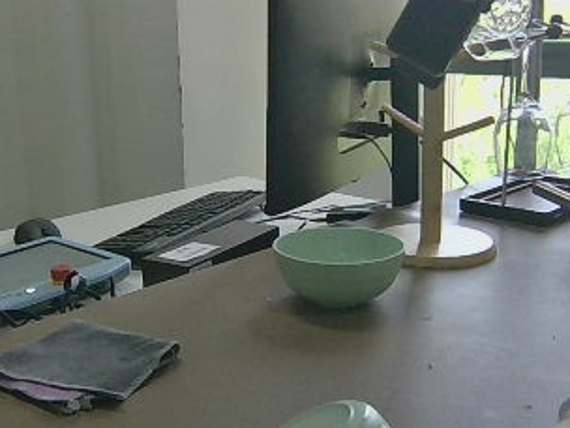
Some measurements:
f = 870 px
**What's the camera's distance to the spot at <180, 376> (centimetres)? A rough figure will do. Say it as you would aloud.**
Seventy-two centimetres

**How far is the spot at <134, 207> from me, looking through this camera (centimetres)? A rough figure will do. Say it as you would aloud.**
One hundred seventy-four centimetres

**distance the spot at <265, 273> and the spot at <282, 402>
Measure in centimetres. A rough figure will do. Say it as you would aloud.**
Thirty-two centimetres

